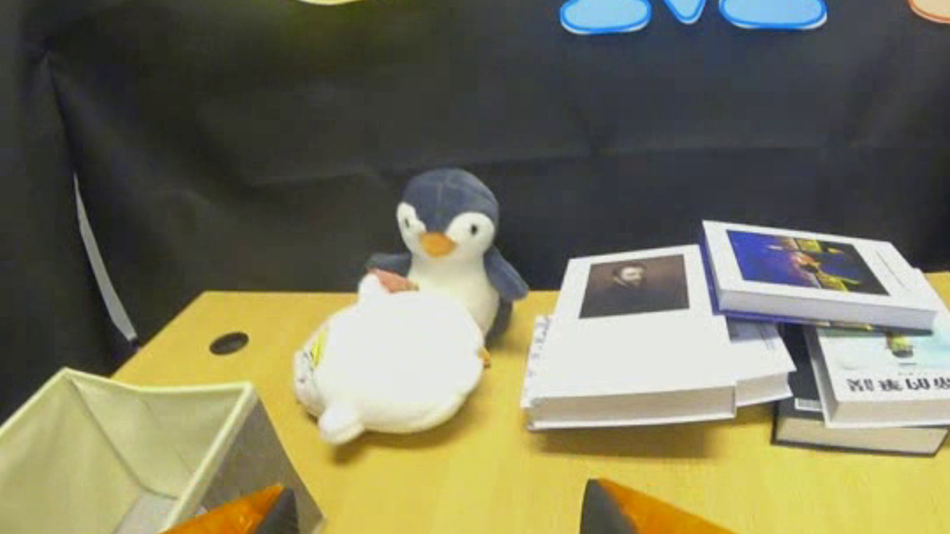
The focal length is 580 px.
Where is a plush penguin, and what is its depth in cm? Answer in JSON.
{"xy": [448, 261], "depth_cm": 58.3}
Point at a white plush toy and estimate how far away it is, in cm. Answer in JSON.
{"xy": [393, 358], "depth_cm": 49.4}
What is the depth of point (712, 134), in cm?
67.4
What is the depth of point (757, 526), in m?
0.342
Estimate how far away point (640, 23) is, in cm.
62.9
